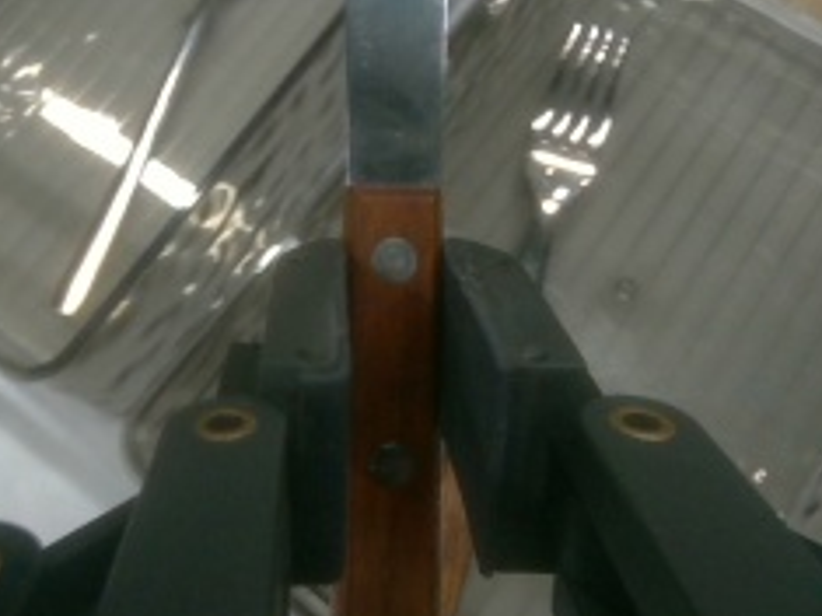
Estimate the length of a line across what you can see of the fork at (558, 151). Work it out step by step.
Physical size ≈ 2.3 cm
Edges: (533, 143), (597, 163)
Size in pixels = √((597 - 533)² + (163 - 143)²) = 67 px
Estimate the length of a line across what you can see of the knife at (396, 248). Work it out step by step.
Physical size ≈ 1.1 cm
Edges: (349, 247), (440, 249)
Size in pixels = √((440 - 349)² + (249 - 247)²) = 91 px
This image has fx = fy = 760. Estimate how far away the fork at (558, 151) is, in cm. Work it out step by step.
Depth = focal length · physical size / size in pixels = 760 · 2.3 / 67 = 26.1 cm
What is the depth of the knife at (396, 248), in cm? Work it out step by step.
Depth = focal length · physical size / size in pixels = 760 · 1.1 / 91 = 9.2 cm
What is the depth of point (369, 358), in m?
0.090
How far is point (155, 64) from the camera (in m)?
0.281
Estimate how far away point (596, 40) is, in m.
0.280
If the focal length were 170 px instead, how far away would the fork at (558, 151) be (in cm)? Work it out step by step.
Depth = focal length · physical size / size in pixels = 170 · 2.3 / 67 = 5.8 cm
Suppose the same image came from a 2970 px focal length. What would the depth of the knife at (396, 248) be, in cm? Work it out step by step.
Depth = focal length · physical size / size in pixels = 2970 · 1.1 / 91 = 35.9 cm
